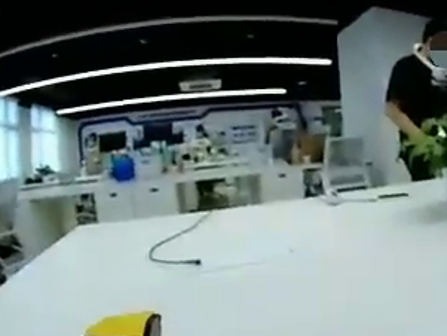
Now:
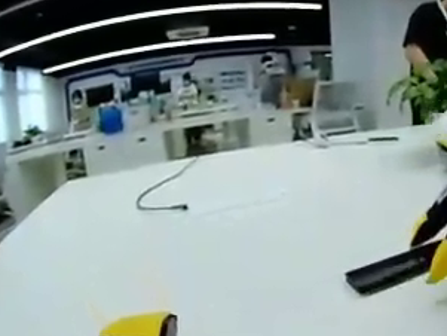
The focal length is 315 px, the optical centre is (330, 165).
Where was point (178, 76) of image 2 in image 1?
[191, 128]
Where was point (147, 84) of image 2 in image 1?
[160, 134]
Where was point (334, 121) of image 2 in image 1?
[345, 177]
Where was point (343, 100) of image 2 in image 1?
[353, 155]
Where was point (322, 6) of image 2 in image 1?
[332, 61]
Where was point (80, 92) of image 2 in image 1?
[94, 136]
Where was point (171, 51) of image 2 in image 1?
[183, 102]
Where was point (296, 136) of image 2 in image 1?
[307, 192]
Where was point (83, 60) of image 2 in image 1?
[97, 105]
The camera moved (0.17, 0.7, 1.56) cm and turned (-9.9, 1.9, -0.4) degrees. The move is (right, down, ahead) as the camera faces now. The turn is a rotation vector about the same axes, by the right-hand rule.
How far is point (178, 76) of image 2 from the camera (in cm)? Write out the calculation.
In image 1: (191, 128)
Lens distortion: too large to triangulate
Depth by eye ≈ 451.5 cm
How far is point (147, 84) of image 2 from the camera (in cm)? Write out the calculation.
In image 1: (160, 134)
Lens distortion: too large to triangulate
Depth by eye ≈ 437.2 cm
